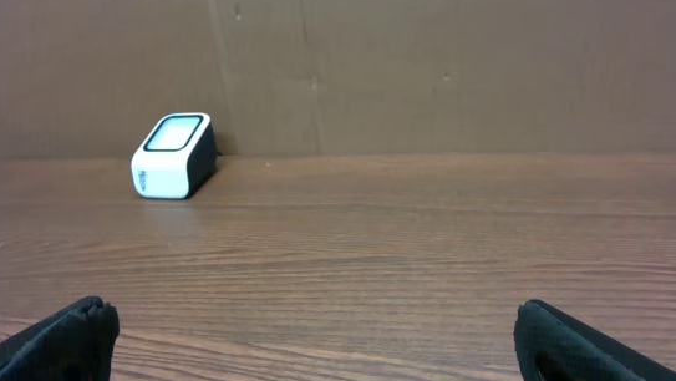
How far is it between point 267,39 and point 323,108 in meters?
0.132

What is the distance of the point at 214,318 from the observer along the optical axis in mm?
353

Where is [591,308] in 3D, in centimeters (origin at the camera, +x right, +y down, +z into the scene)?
(20.0, 9.3, 32.7)

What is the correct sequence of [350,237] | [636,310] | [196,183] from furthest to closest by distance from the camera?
[196,183], [350,237], [636,310]

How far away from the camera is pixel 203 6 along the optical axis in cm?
57.8

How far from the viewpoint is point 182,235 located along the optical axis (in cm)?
47.5

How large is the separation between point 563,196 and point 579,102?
153 millimetres

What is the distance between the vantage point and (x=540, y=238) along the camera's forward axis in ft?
1.349

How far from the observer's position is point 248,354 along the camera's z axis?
317mm

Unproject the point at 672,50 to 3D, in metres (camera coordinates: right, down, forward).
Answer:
(0.408, -0.171, 0.496)

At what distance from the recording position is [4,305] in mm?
391

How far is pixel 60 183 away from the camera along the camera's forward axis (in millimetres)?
649

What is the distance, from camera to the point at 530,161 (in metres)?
0.565

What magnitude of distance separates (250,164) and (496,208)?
37.0 cm

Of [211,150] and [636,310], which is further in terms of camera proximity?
[211,150]

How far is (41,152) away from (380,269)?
76.6 cm

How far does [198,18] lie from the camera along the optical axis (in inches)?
23.10

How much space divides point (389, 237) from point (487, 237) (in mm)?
100

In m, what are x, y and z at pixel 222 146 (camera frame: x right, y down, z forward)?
(-0.200, -0.076, 0.688)

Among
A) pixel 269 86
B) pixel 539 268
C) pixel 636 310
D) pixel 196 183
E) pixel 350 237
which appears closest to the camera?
pixel 636 310

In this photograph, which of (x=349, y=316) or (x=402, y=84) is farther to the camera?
(x=402, y=84)

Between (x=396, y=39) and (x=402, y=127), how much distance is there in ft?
0.423

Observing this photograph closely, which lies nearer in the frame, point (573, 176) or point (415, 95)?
point (573, 176)
